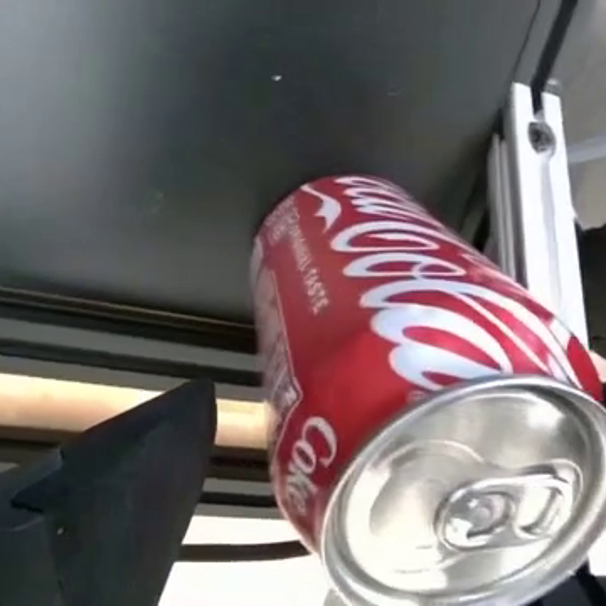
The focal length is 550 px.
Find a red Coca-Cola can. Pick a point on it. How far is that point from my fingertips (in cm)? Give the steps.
Where the fingertips would meet: at (408, 404), depth: about 11.0 cm
Red Coca-Cola can: at (421, 440), depth: about 8.2 cm
Forward = object depth - fingertip depth = 8.2 - 11.0 = -2.8 cm
Right of the fingertips: about -0.1 cm
Down from the fingertips: about 0.1 cm
Distance = sqrt(forward^2 + right^2 + down^2) = sqrt((-2.8)^2 + (-0.1)^2 + 0.1^2) = 2.8 cm
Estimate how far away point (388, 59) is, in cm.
16.9
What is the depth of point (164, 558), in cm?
8.5
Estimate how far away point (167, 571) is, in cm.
8.7
